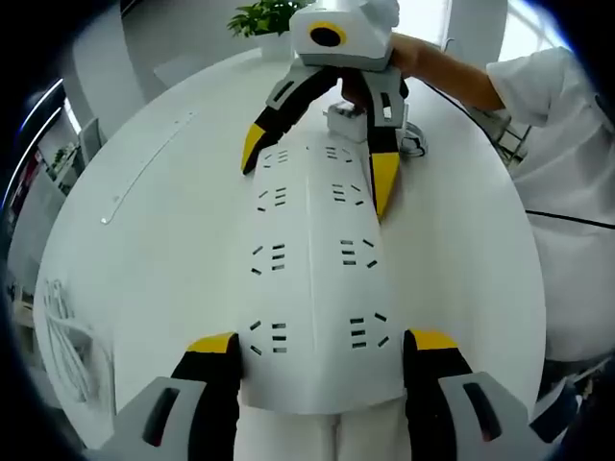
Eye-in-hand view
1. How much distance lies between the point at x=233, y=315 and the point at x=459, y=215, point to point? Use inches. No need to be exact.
8 inches
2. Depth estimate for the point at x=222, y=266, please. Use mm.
The point at x=222, y=266 sits about 143 millimeters away.
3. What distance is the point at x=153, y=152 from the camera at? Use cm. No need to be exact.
The depth is 24 centimeters.
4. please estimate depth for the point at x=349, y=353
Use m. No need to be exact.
Approximately 0.09 meters.
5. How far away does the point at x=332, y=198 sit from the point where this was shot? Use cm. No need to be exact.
The point at x=332, y=198 sits about 11 centimeters away.
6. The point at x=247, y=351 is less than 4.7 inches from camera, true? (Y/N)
Y.
